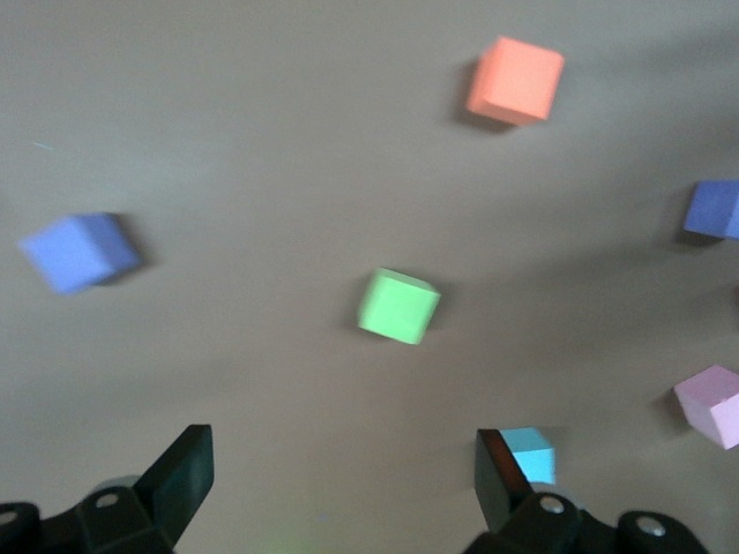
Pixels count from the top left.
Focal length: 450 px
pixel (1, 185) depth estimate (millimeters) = 478
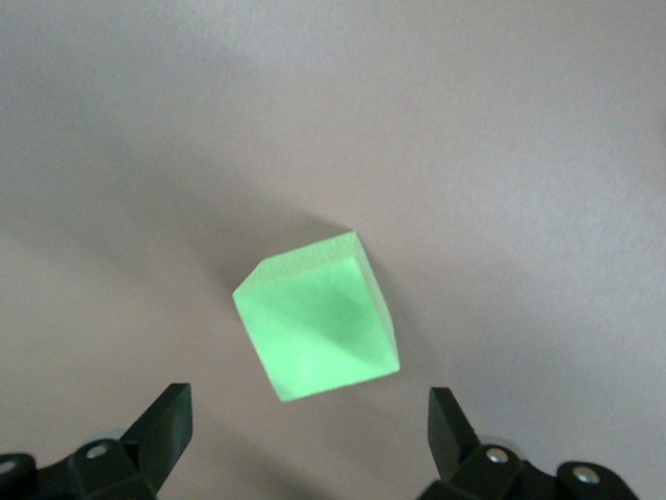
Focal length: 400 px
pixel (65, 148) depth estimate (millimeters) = 233
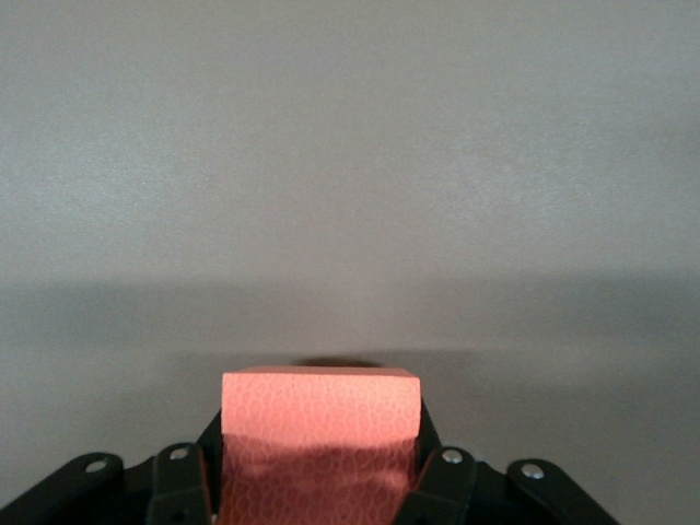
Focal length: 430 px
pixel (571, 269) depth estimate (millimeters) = 198
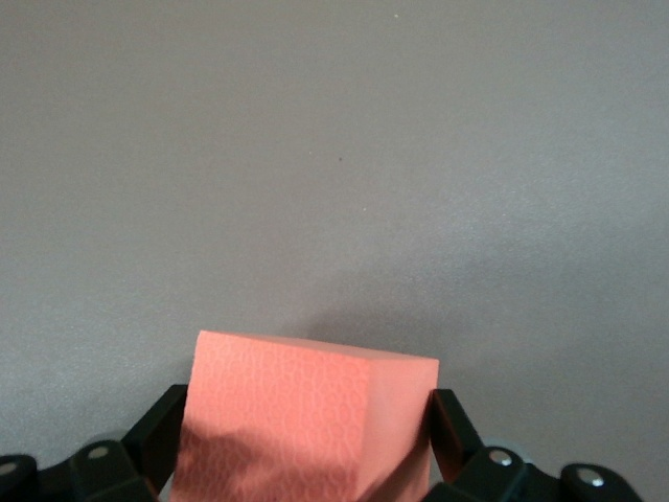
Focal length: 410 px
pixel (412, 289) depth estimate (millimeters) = 184
